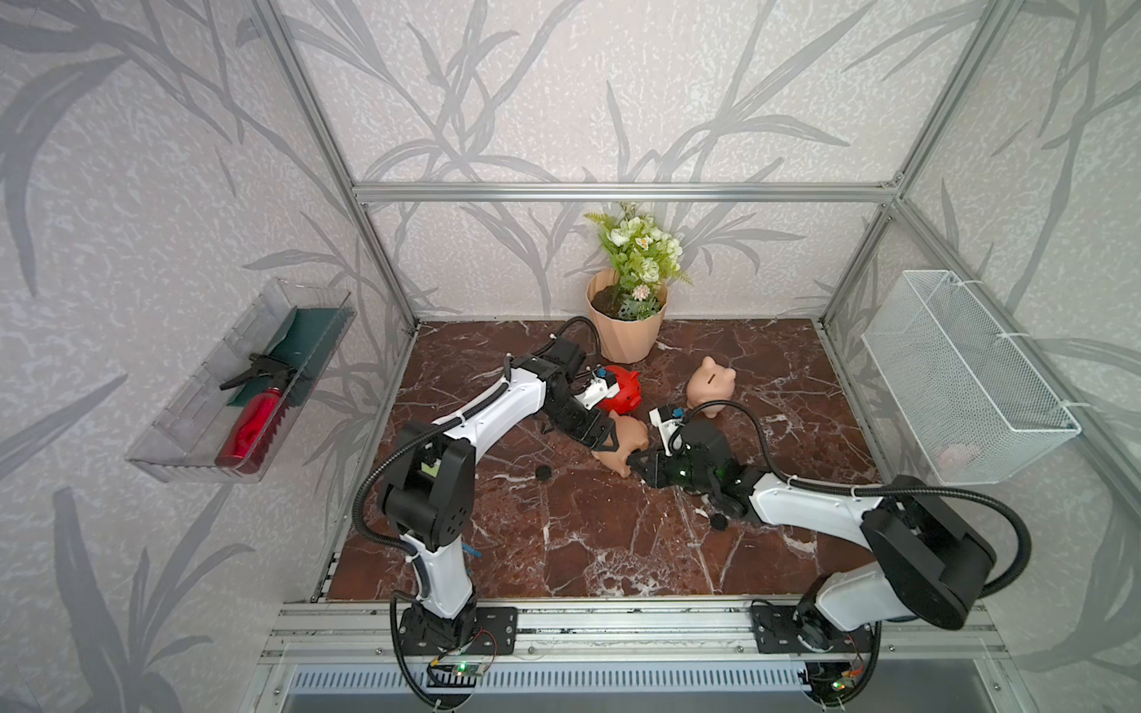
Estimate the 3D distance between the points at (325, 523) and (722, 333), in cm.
103.7
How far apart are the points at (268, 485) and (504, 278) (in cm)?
67.6
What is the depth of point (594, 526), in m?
0.872
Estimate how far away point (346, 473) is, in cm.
97.6
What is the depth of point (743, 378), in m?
1.105
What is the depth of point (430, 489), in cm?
48.3
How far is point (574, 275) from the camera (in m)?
1.163
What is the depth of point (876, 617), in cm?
55.4
